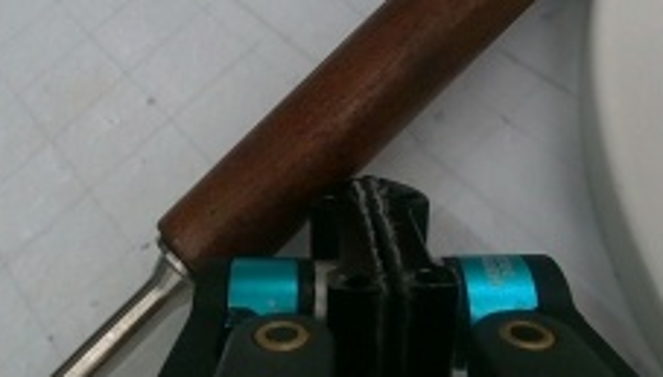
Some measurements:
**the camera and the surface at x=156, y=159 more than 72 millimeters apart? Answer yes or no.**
yes

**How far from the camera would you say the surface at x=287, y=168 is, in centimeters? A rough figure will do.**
approximately 9 centimeters

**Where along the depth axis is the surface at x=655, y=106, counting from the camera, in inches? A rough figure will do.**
approximately 4 inches

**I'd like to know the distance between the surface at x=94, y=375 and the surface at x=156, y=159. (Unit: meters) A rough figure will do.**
approximately 0.05 meters

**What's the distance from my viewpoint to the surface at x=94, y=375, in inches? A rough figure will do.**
approximately 5 inches

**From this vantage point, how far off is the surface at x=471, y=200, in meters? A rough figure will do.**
approximately 0.11 meters

